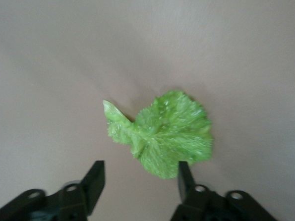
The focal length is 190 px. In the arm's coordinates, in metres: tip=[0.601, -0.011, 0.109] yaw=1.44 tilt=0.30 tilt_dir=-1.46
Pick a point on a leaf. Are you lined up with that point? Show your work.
Leaf: pixel (166, 134)
Spot straight below the gripper: (168, 135)
Gap right in the picture ≈ -0.002 m
Gap up in the picture ≈ 0.002 m
Picture right, in the arm's axes = (cos(yaw), sin(yaw)) = (cos(1.44), sin(1.44)) = (0.130, 0.991)
Picture up, in the arm's axes = (-sin(yaw), cos(yaw)) = (-0.991, 0.130)
Move = gap right × picture right + gap up × picture up = -0.002 × (0.130, 0.991) + 0.002 × (-0.991, 0.130) = (-0.002, -0.002) m
Goal = tip + move = (0.601, -0.011) + (-0.002, -0.002) = (0.599, -0.013) m
Distance to move = √((-0.002)² + (-0.002)²) = 0.003 m
Lined up (within 0.02 m)? 0.003 < 0.02, so yes
